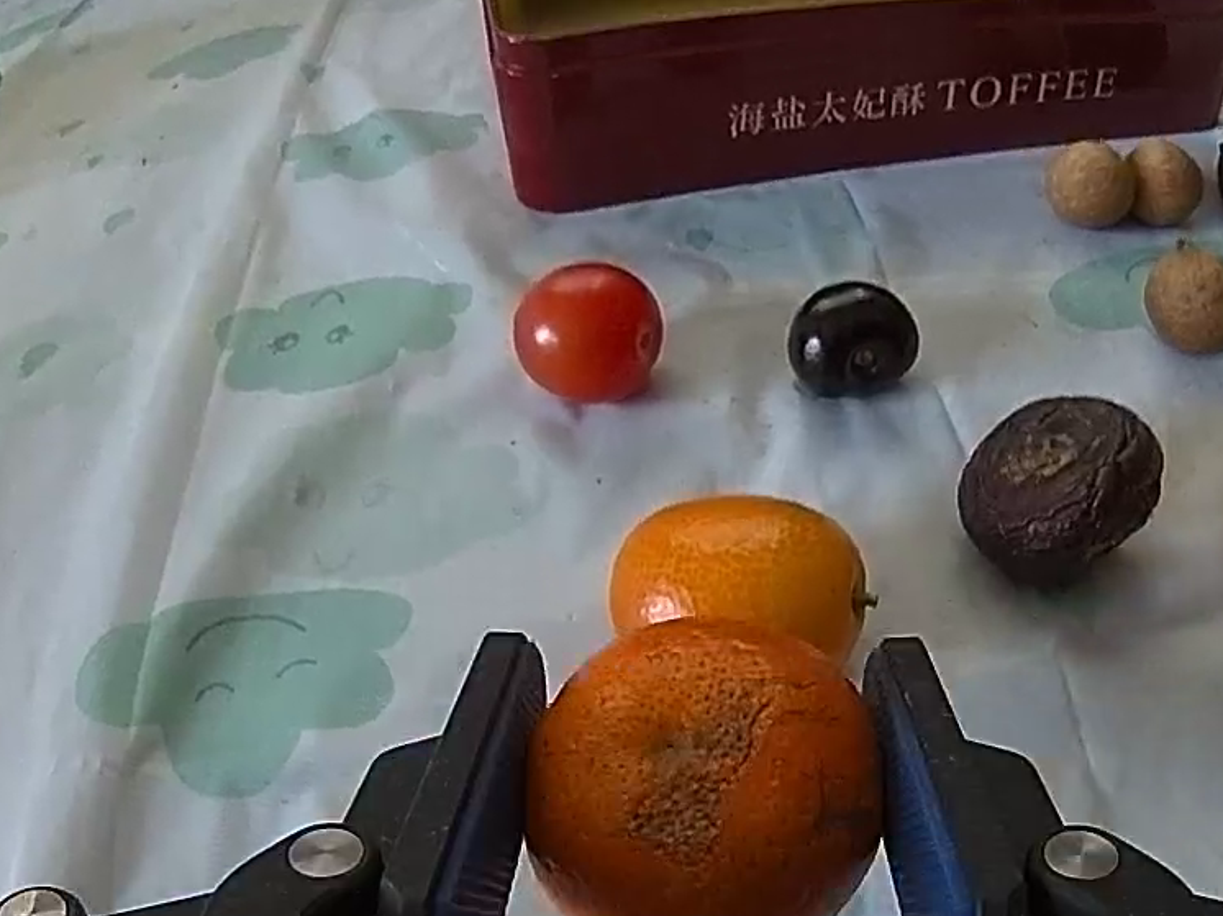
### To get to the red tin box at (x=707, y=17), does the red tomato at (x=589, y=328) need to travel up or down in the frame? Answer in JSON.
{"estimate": "up"}

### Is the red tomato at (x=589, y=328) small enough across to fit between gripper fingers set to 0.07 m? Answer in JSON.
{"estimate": true}

